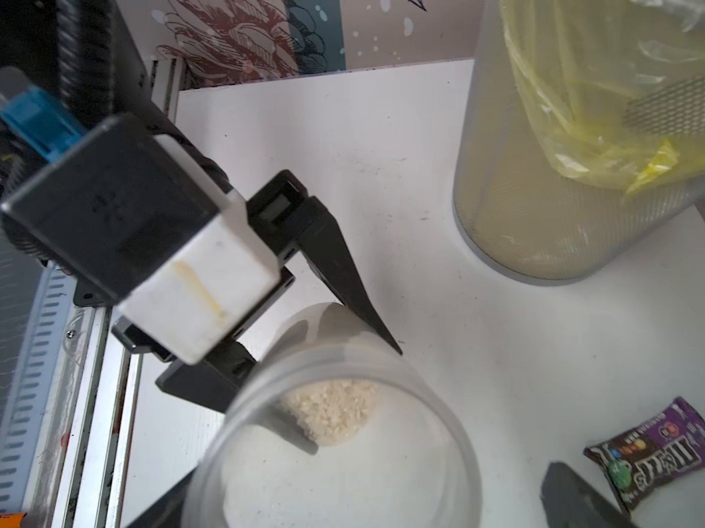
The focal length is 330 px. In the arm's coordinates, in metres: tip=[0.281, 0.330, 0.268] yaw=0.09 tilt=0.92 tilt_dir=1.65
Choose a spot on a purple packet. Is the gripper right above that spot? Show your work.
Purple packet: pixel (668, 448)
Spot straight below the gripper: (379, 469)
Error right in the picture ≈ 0.270 m
Error up in the picture ≈ 0.018 m
Picture right, in the arm's axes = (cos(yaw), sin(yaw)) = (cos(0.09), sin(0.09)) = (0.996, 0.090)
Picture up, in the arm's axes = (-sin(yaw), cos(yaw)) = (-0.090, 0.996)
Move = error right × picture right + error up × picture up = 0.270 × (0.996, 0.090) + 0.018 × (-0.090, 0.996) = (0.267, 0.042) m
Target = tip + move = (0.281, 0.330) + (0.267, 0.042) = (0.548, 0.372) m
Distance to move = √(0.267² + 0.042²) = 0.270 m
Lined up (within 0.02 m)? 0.270 ≥ 0.02, so no
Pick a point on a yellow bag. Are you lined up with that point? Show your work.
Yellow bag: pixel (665, 91)
Spot straight below the gripper: (379, 469)
Error right in the picture ≈ 0.145 m
Error up in the picture ≈ 0.166 m
Picture right, in the arm's axes = (cos(yaw), sin(yaw)) = (cos(0.09), sin(0.09)) = (0.996, 0.090)
Picture up, in the arm's axes = (-sin(yaw), cos(yaw)) = (-0.090, 0.996)
Move = error right × picture right + error up × picture up = 0.145 × (0.996, 0.090) + 0.166 × (-0.090, 0.996) = (0.129, 0.178) m
Target = tip + move = (0.281, 0.330) + (0.129, 0.178) = (0.410, 0.508) m
Distance to move = √(0.129² + 0.178²) = 0.220 m
Lined up (within 0.02 m)? 0.220 ≥ 0.02, so no
